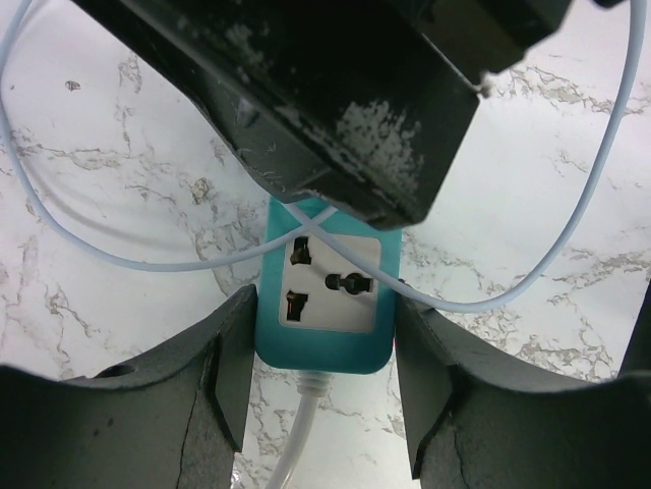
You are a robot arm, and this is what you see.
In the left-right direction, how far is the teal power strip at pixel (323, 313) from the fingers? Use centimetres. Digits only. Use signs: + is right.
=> -0.1
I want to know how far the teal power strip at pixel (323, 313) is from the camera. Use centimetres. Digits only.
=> 13.7
